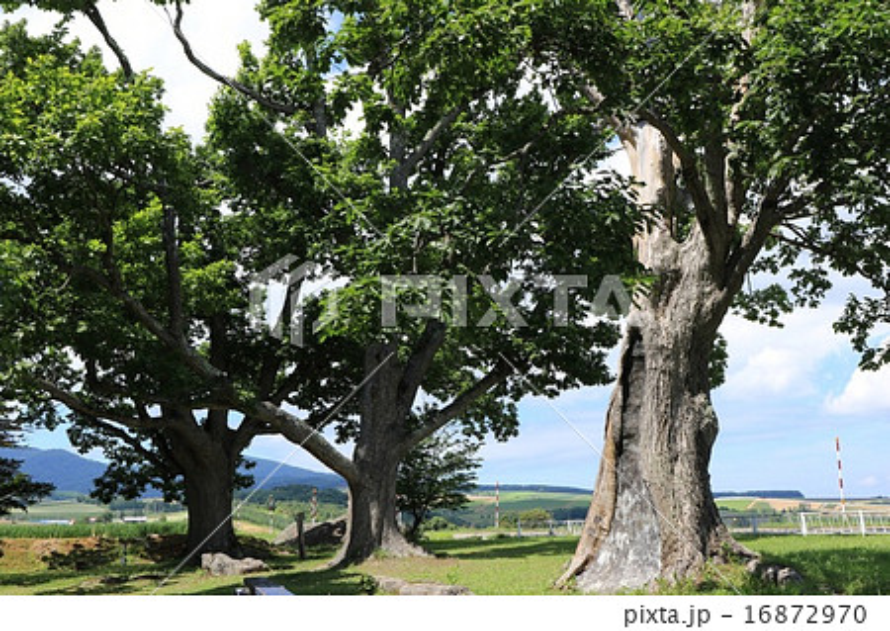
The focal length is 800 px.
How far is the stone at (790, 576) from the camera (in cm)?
1060.9
